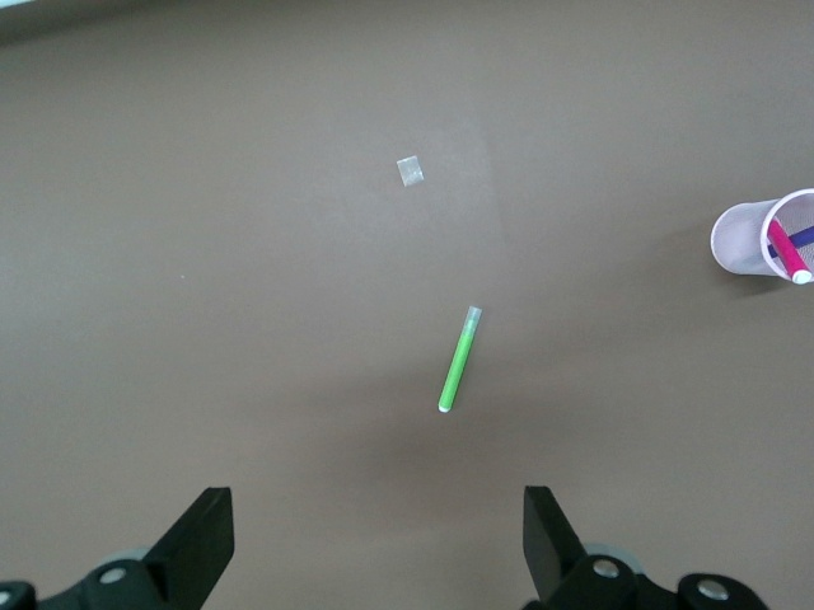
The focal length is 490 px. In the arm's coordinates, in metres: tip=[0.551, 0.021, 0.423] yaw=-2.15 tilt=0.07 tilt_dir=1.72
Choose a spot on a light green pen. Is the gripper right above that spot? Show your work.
Light green pen: at (458, 360)
Where the gripper would land: (421, 314)
Offset right in the image ≈ 0.044 m
Offset up in the image ≈ -0.054 m
Image right, in the arm's axes = (cos(yaw), sin(yaw)) = (cos(-2.15), sin(-2.15)) = (-0.547, -0.837)
Image up, in the arm's axes = (-sin(yaw), cos(yaw)) = (0.837, -0.547)
Move = offset right · image right + offset up · image up = 0.044 · (-0.547, -0.837) + (-0.054) · (0.837, -0.547) = (-0.069, -0.007) m
Target = tip + move = (0.551, 0.021) + (-0.069, -0.007) = (0.482, 0.014) m
Length of the move = √((-0.069)² + (-0.007)²) = 0.069 m
Lined up (within 0.02 m)? 0.069 ≥ 0.02, so no
